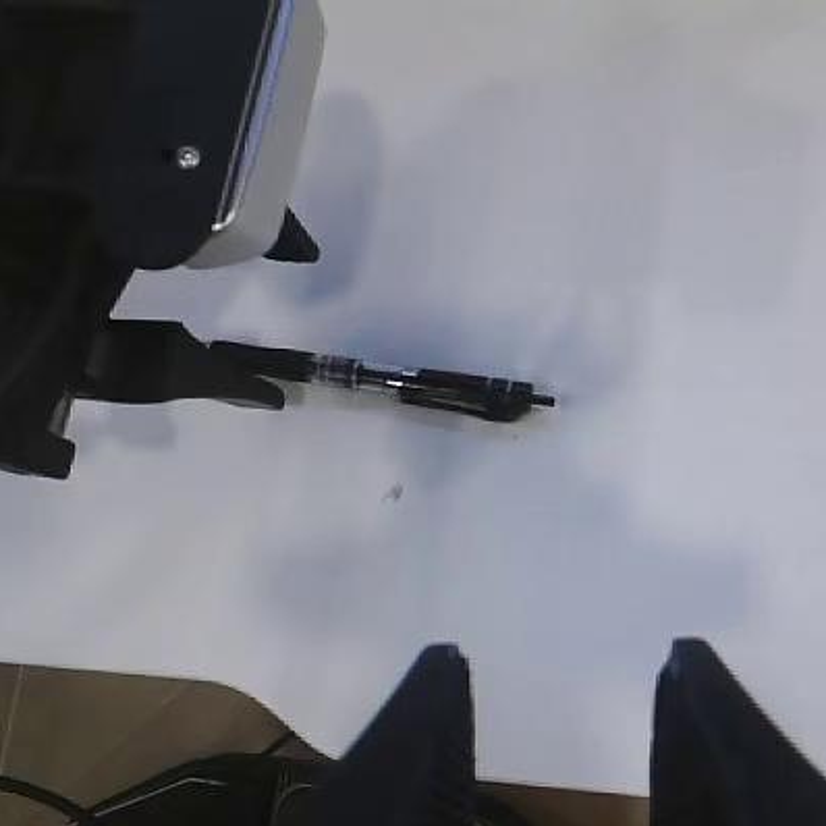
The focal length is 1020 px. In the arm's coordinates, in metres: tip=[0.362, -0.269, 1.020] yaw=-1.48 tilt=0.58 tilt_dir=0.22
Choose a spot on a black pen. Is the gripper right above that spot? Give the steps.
Black pen: at (492, 399)
Going straight down, the gripper lands at: (600, 628)
Error right in the picture ≈ -0.039 m
Error up in the picture ≈ 0.084 m
Picture right, in the arm's axes = (cos(yaw), sin(yaw)) = (cos(-1.48), sin(-1.48)) = (0.091, -0.996)
Picture up, in the arm's axes = (-sin(yaw), cos(yaw)) = (0.996, 0.091)
Move = error right · picture right + error up · picture up = -0.039 · (0.091, -0.996) + 0.084 · (0.996, 0.091) = (0.080, 0.046) m
Target = tip + move = (0.362, -0.269) + (0.080, 0.046) = (0.442, -0.223) m
Length of the move = √(0.080² + 0.046²) = 0.092 m
Lined up (within 0.02 m)? 0.092 ≥ 0.02, so no
